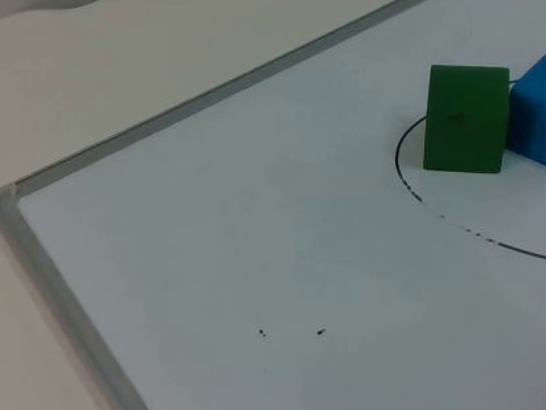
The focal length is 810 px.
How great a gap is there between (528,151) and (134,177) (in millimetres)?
264

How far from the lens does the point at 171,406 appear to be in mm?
433

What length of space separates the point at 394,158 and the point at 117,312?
0.211 m

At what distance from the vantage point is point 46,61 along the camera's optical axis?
0.665 metres

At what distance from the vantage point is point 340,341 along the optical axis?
17.76 inches

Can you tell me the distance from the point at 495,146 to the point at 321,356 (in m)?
0.179

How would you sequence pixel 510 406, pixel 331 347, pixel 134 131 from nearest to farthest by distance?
pixel 510 406
pixel 331 347
pixel 134 131

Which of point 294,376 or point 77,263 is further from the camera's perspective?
point 77,263

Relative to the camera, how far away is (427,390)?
1.392ft

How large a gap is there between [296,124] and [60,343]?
0.227 metres

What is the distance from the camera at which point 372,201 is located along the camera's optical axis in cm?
52.4

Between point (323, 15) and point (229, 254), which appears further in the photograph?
point (323, 15)

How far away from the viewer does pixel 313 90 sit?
0.610 m

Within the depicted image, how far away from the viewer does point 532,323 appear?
0.448 meters

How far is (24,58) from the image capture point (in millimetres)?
671

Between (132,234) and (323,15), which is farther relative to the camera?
(323,15)

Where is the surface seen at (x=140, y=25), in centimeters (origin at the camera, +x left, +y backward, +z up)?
(10.9, -69.0, 14.8)

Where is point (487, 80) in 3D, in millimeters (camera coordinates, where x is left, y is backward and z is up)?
(-135, -514, 79)

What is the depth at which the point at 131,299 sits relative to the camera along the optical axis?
48.7cm

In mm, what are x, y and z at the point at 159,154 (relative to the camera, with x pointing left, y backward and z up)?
(80, -575, 36)

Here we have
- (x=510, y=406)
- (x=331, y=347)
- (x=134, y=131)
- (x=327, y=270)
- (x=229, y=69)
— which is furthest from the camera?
(x=229, y=69)

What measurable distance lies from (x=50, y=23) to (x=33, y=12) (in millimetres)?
25

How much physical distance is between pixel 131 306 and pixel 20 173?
0.152 m
